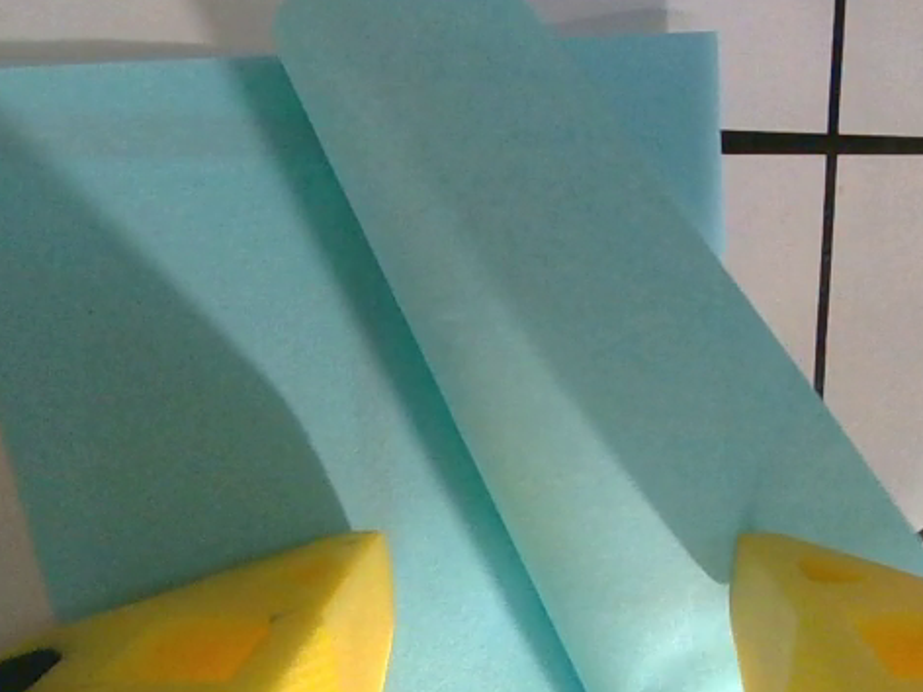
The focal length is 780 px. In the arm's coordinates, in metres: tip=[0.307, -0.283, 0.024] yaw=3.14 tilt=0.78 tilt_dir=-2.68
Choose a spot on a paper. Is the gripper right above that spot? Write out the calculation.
Paper: at (638, 421)
Where the gripper would land: (492, 533)
Offset right in the image ≈ 0.009 m
Offset up in the image ≈ 0.018 m
Image right, in the arm's axes = (cos(yaw), sin(yaw)) = (cos(3.14), sin(3.14)) = (-1.000, 0.002)
Image up, in the arm's axes = (-sin(yaw), cos(yaw)) = (-0.002, -1.000)
Move = offset right × image right + offset up × image up = 0.009 × (-1.000, 0.002) + 0.018 × (-0.002, -1.000) = (-0.009, -0.018) m
New position = tip + move = (0.307, -0.283) + (-0.009, -0.018) = (0.298, -0.301) m
Length of the move = √((-0.009)² + (-0.018)²) = 0.02012 m
Lined up (within 0.02 m)? 0.02012 ≥ 0.02, so no
